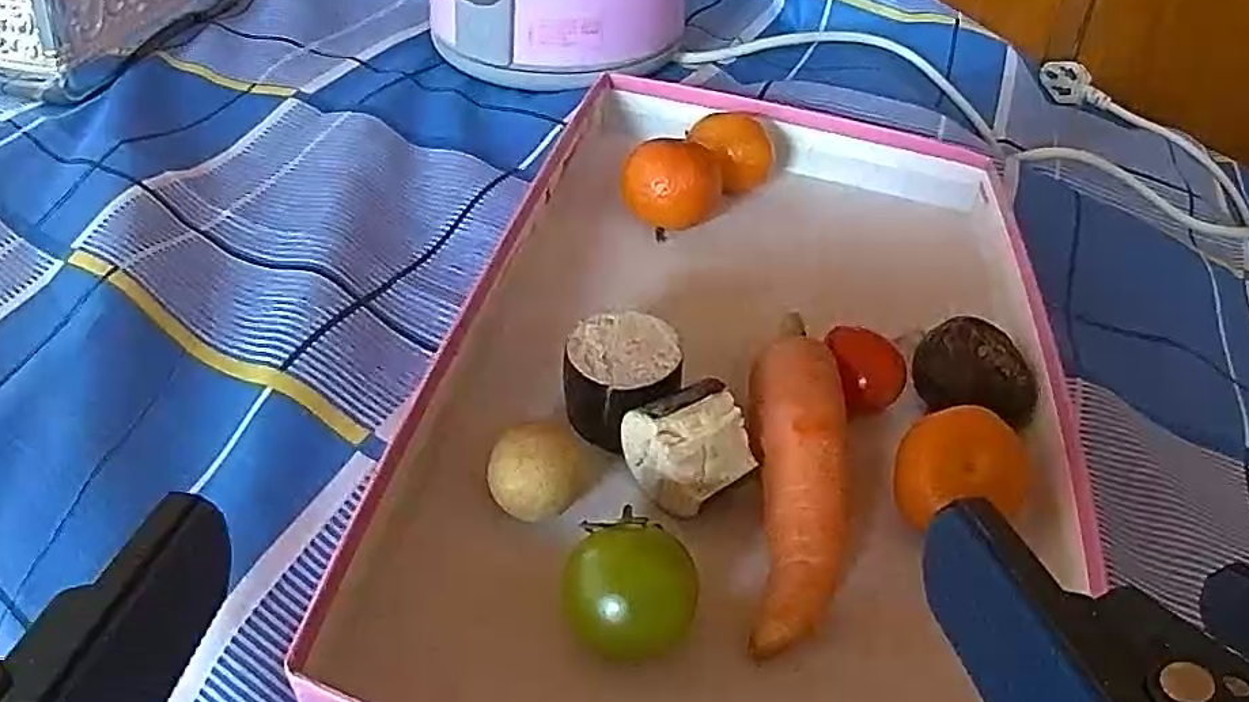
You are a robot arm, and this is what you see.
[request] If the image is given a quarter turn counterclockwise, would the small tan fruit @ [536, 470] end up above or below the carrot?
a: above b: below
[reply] b
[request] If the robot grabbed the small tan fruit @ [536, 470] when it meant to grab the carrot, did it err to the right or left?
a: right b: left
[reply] b
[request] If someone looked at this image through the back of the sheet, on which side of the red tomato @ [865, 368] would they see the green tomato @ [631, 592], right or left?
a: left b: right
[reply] b
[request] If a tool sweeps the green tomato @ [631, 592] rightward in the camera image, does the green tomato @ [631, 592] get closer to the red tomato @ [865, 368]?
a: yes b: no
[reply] a
